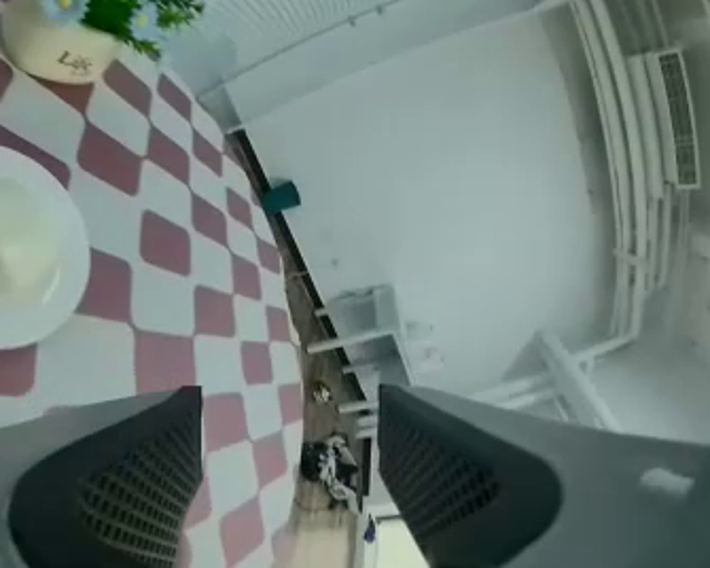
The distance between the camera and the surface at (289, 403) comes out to 0.53 m.
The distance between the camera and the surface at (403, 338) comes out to 2.43 m.
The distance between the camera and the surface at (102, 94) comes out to 0.26 m.
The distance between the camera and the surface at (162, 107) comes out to 0.38 m.
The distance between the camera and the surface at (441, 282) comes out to 2.92 m.
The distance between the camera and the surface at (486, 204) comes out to 2.60 m.
